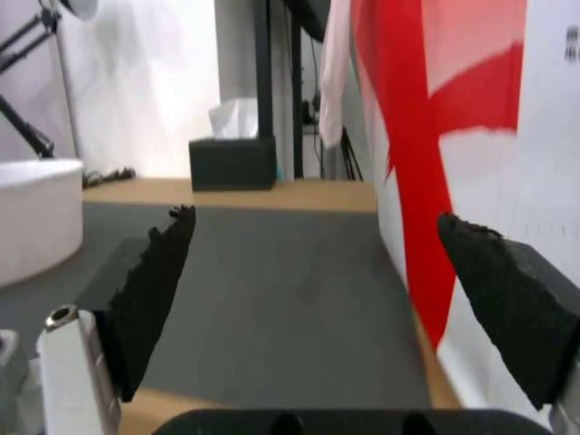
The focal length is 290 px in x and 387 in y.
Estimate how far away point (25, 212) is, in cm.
33.6
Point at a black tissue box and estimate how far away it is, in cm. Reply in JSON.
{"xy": [240, 164], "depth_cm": 71.7}
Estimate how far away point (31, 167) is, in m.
0.48
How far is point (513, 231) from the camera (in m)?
0.15
